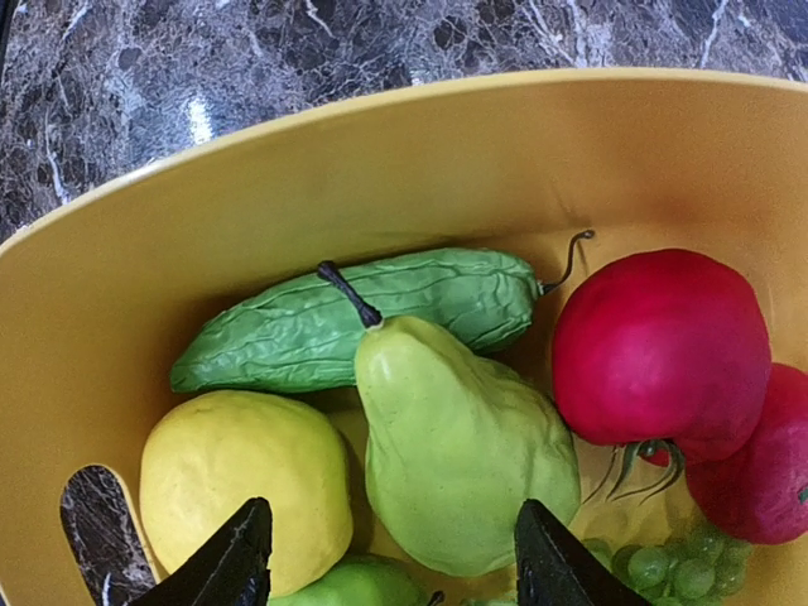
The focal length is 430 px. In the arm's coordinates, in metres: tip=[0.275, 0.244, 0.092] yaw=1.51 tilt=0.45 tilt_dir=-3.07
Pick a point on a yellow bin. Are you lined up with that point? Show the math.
Yellow bin: at (652, 158)
Spot straight below the gripper: (397, 501)
Gap right in the image ≈ 0.059 m
Gap up in the image ≈ 0.083 m
Image right, in the arm's axes = (cos(yaw), sin(yaw)) = (cos(1.51), sin(1.51)) = (0.061, 0.998)
Image up, in the arm's axes = (-sin(yaw), cos(yaw)) = (-0.998, 0.061)
Move = gap right * image right + gap up * image up = 0.059 * (0.061, 0.998) + 0.083 * (-0.998, 0.061) = (-0.079, 0.064) m
Goal = tip + move = (0.275, 0.244) + (-0.079, 0.064) = (0.196, 0.308) m
Distance to move = sqrt((-0.079)^2 + 0.064^2) = 0.102 m
Lined up (within 0.02 m)? 0.102 >= 0.02, so no
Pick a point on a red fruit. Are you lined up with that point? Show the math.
Red fruit: at (663, 354)
Spot straight below the gripper: (397, 501)
Gap right in the image ≈ 0.070 m
Gap up in the image ≈ 0.038 m
Image right, in the arm's axes = (cos(yaw), sin(yaw)) = (cos(1.51), sin(1.51)) = (0.061, 0.998)
Image up, in the arm's axes = (-sin(yaw), cos(yaw)) = (-0.998, 0.061)
Move = gap right * image right + gap up * image up = 0.070 * (0.061, 0.998) + 0.038 * (-0.998, 0.061) = (-0.034, 0.072) m
Goal = tip + move = (0.275, 0.244) + (-0.034, 0.072) = (0.241, 0.316) m
Distance to move = sqrt((-0.034)^2 + 0.072^2) = 0.080 m
Lined up (within 0.02 m)? 0.080 >= 0.02, so no
